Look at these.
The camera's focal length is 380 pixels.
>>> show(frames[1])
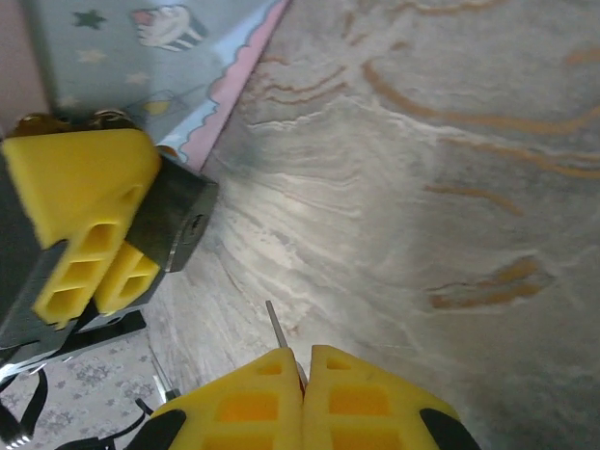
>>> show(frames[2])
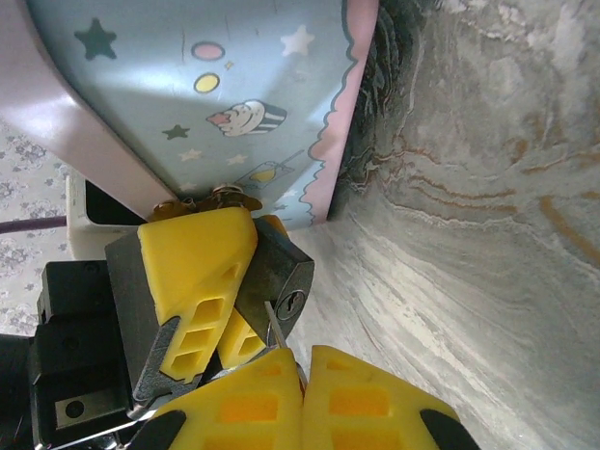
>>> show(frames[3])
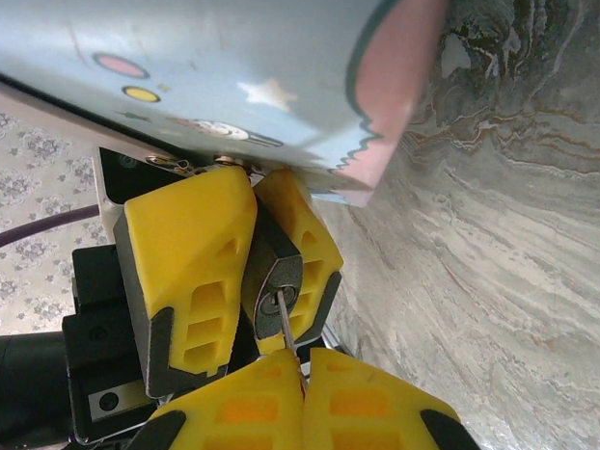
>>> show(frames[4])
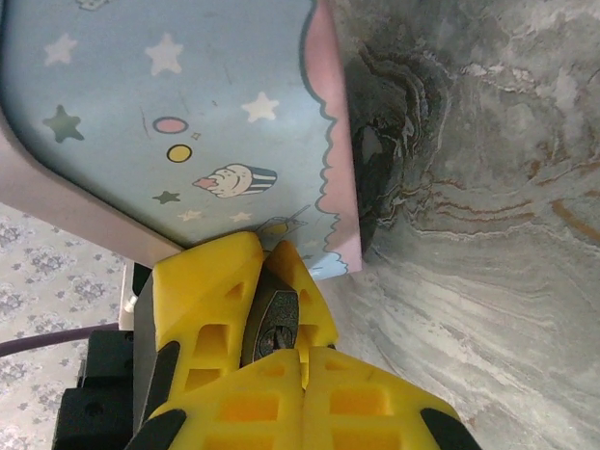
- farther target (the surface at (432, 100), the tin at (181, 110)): surface at (432, 100)
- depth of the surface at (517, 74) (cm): 10
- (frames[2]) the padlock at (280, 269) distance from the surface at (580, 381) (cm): 8
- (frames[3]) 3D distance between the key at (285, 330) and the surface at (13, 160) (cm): 75
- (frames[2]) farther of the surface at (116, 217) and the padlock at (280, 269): surface at (116, 217)
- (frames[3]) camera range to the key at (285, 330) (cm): 10
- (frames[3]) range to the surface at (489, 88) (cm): 15
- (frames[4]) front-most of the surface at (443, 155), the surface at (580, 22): surface at (580, 22)
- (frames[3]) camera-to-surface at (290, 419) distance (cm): 6
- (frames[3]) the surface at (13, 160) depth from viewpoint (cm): 65
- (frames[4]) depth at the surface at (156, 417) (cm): 6
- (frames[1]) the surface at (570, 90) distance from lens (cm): 5
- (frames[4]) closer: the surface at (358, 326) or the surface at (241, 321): surface at (241, 321)
